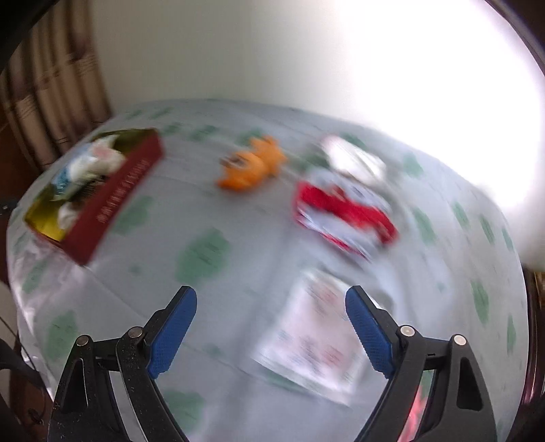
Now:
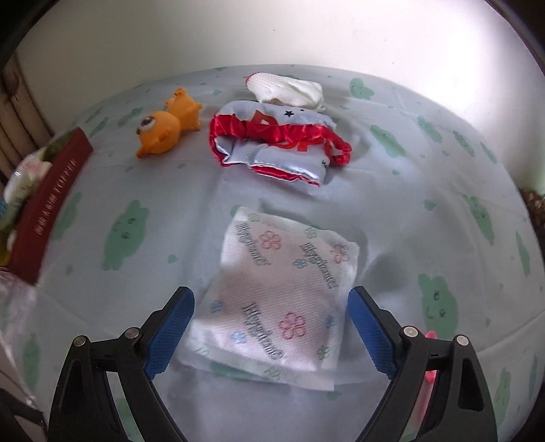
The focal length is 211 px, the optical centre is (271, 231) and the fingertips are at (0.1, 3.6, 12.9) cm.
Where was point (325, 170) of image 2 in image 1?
[375, 248]
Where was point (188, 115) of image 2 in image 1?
[272, 162]
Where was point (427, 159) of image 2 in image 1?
[451, 244]
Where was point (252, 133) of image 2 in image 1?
[330, 207]
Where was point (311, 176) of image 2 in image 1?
[365, 253]
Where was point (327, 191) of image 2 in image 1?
[372, 265]
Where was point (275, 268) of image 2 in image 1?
[329, 317]
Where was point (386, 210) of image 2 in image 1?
[409, 287]
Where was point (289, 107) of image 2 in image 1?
[357, 183]
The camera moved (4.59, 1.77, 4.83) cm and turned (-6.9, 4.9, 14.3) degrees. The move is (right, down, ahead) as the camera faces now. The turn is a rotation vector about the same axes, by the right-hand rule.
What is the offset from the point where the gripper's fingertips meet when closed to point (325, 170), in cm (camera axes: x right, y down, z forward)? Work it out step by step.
Match in image 1: (375, 248)
Lens distortion: too large to triangulate
Depth ~ 16.0 cm
Right of the camera ~ 4.3 cm
Down from the camera ~ -4.9 cm
From the fingertips = (right, down, depth) - fingertips = (4.3, -4.9, 16.0) - (0.1, 3.6, 12.9) = (4.2, -8.5, 3.1) cm
If I closed now, would that point be between the fingertips? no
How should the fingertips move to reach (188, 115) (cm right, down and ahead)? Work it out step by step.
Match in image 1: (272, 162)
Lens distortion: too large to triangulate
Depth ~ 18.9 cm
Right of the camera ~ -8.9 cm
Down from the camera ~ -12.5 cm
From the fingertips = (right, down, depth) - fingertips = (-8.9, -12.5, 18.9) - (0.1, 3.6, 12.9) = (-9.0, -16.1, 6.0) cm
If I closed now, would that point be between the fingertips? no
